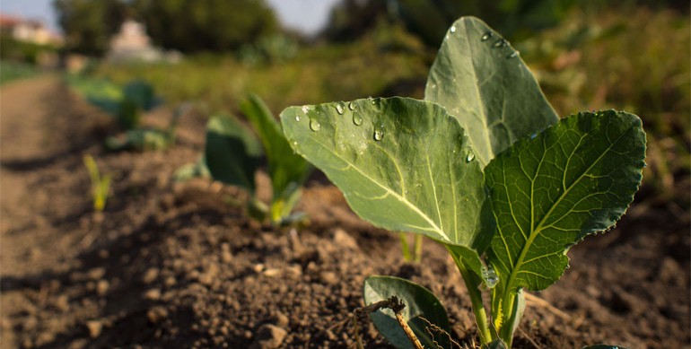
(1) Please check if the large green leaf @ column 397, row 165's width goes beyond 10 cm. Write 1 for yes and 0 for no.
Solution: 0
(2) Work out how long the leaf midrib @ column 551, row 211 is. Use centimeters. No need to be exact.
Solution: Roughly 10 cm.
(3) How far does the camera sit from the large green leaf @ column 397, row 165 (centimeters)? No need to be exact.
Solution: I'd say 33 cm.
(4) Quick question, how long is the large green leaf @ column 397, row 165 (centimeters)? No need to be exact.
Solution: Roughly 10 cm at its longest.
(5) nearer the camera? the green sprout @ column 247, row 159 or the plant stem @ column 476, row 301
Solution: It looks like the plant stem is nearer.
